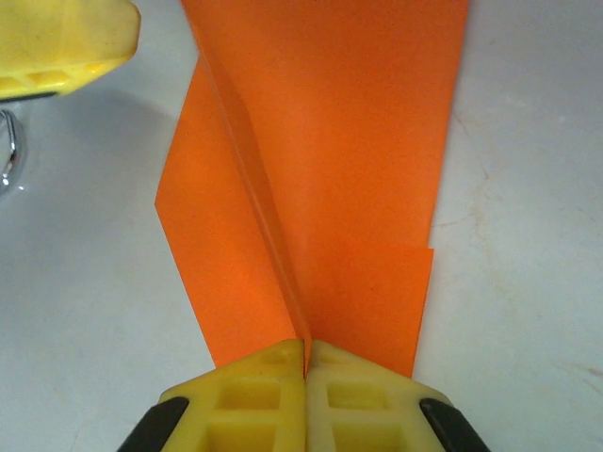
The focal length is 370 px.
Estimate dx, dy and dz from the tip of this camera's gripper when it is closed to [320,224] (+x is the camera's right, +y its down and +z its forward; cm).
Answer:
(0.5, -3.4, 1.2)

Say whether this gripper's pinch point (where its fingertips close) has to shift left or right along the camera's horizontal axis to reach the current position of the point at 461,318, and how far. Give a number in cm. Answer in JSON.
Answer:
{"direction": "right", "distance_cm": 3.6}

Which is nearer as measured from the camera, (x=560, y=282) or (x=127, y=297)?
(x=560, y=282)

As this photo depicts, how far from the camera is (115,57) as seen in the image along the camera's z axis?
108mm

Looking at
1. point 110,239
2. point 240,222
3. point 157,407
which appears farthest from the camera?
point 110,239

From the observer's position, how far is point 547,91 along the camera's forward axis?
0.09 metres

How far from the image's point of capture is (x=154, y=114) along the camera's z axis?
0.492 feet

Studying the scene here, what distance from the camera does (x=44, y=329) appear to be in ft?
0.49

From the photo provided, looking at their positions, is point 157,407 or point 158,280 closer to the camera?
point 157,407

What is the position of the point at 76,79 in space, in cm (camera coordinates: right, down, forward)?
(-6.7, -4.4, 11.0)

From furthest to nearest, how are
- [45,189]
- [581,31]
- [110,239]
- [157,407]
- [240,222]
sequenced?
[45,189] → [110,239] → [240,222] → [581,31] → [157,407]

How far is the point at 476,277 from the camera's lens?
0.279ft

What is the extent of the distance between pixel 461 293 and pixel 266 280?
0.05m

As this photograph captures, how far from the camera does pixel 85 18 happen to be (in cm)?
10.5

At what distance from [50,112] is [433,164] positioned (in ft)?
0.63

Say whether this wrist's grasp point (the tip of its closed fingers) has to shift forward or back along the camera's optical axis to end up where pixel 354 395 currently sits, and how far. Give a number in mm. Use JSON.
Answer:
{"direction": "back", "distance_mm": 21}

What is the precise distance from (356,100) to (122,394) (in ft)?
0.40

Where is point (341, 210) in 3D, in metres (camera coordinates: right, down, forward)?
(0.012, -0.004, 0.104)

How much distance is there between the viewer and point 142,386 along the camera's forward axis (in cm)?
12.1

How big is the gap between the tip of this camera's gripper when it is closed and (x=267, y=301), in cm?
2.1

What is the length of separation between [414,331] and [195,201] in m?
0.08

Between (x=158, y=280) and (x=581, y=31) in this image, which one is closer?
(x=581, y=31)

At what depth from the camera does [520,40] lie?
0.09 meters

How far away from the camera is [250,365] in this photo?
0.249 feet

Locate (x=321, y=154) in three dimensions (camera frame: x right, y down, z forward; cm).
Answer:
(0.7, -2.1, 11.1)

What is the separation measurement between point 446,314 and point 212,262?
0.233 ft
